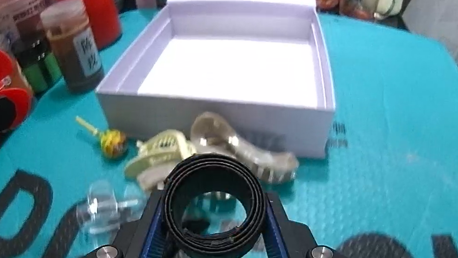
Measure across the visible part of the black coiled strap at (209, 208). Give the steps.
Real size ≈ 3.8 cm
Opposite edges: (162, 201), (264, 216)
Apparent size = √((264 - 162)² + (216 - 201)²) = 103 px
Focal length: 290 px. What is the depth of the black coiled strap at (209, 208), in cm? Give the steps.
Depth = focal length × real size / apparent size = 290 × 3.8 / 103 = 10.7 cm
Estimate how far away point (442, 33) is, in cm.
55.6
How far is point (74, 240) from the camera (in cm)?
20.6
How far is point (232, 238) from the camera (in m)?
0.095
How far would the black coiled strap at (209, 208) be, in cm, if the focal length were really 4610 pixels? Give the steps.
Depth = focal length × real size / apparent size = 4610 × 3.8 / 103 = 170.1 cm
